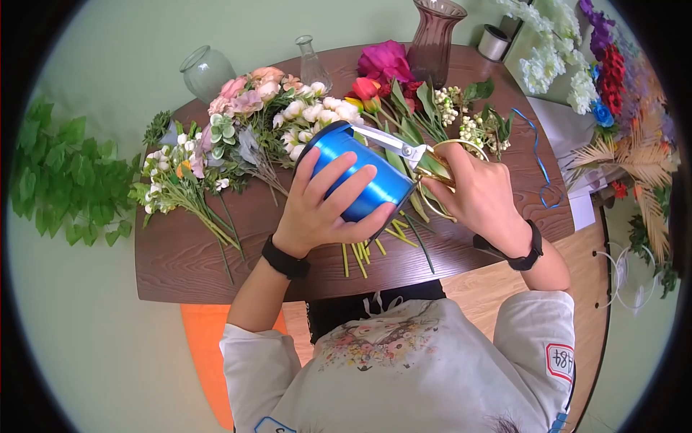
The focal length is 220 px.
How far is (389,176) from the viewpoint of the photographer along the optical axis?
0.206 metres

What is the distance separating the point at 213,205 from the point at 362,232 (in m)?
0.380

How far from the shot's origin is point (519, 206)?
1.160 ft

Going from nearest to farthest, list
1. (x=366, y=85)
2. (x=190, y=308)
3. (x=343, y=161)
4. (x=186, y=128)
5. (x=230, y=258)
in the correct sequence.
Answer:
(x=343, y=161)
(x=366, y=85)
(x=230, y=258)
(x=186, y=128)
(x=190, y=308)

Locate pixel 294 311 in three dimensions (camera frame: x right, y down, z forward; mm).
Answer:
(-286, 478, 1087)

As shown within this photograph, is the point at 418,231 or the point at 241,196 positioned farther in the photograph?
the point at 241,196

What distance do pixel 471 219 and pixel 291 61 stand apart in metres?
0.588

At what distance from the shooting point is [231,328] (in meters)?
0.258

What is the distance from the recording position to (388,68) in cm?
36.8

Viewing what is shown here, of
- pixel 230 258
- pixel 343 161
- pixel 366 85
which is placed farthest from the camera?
pixel 230 258

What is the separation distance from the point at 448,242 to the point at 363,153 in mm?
246

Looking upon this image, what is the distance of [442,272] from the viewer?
351 mm

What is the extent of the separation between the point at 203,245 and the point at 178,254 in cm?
9.0

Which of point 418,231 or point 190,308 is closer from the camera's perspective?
point 418,231

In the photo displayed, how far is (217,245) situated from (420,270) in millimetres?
391

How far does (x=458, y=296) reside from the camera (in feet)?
3.367

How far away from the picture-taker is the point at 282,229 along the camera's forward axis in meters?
0.244

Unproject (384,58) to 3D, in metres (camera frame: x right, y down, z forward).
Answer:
(0.075, -0.332, 0.360)

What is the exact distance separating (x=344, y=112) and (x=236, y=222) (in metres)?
0.289

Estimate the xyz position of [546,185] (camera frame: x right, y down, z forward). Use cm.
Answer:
(45.2, -8.1, 34.9)

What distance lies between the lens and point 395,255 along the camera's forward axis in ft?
1.180

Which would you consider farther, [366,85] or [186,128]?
[186,128]

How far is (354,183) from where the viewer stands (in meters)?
0.169
